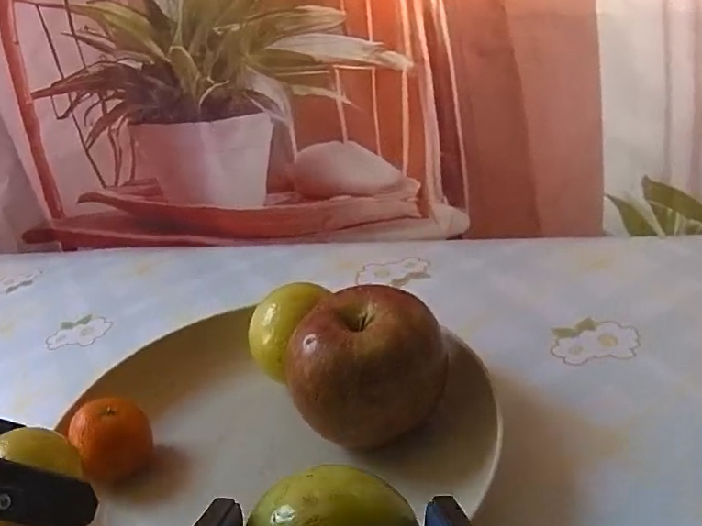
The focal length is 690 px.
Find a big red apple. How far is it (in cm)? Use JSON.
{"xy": [367, 355], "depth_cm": 25.1}
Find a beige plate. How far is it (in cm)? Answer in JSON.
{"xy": [229, 430], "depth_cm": 31.0}
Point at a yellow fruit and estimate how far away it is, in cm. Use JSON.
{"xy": [51, 450], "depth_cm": 22.6}
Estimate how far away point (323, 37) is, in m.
0.47
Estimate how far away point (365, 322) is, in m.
0.26
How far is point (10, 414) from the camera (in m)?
0.36
